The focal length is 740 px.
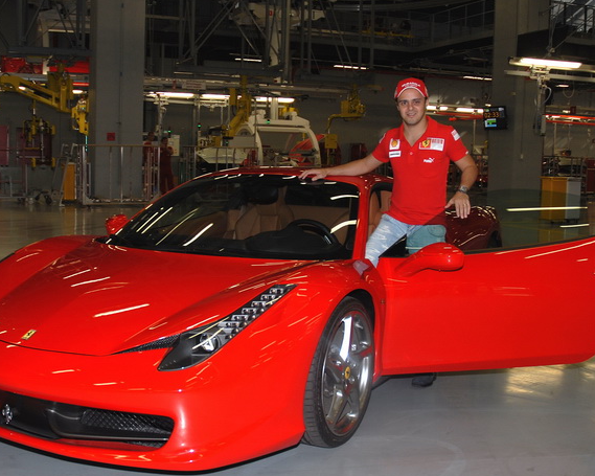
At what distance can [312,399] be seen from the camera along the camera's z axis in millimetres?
2936

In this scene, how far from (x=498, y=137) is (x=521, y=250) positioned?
1848cm

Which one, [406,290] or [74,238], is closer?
[406,290]

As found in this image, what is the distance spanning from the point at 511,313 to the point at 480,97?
113 ft

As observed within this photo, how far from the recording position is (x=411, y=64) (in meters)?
32.7

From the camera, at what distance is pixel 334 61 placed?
31.2 metres

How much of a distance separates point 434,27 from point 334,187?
94.3 feet

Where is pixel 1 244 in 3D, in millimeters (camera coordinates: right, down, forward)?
(-3968, 84, 9834)

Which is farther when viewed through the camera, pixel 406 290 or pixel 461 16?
pixel 461 16

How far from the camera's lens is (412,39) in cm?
2952

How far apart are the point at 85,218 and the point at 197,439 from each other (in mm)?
12367

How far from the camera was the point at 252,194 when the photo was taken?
4.22 m

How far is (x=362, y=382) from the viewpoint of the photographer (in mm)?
3393

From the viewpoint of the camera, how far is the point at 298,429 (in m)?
2.90

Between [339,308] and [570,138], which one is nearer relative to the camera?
[339,308]

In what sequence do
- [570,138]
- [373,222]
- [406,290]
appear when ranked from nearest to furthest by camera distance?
[406,290] < [373,222] < [570,138]

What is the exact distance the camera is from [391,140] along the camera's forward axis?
4.23m

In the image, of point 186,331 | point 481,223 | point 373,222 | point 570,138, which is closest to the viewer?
point 186,331

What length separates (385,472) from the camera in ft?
9.96

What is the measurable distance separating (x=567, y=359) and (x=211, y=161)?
20.8 m

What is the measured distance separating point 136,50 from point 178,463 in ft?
53.4

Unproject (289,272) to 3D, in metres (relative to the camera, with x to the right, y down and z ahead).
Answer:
(-0.04, 0.15, 3.22)

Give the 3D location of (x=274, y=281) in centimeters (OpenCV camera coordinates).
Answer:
(-10, 18, 308)
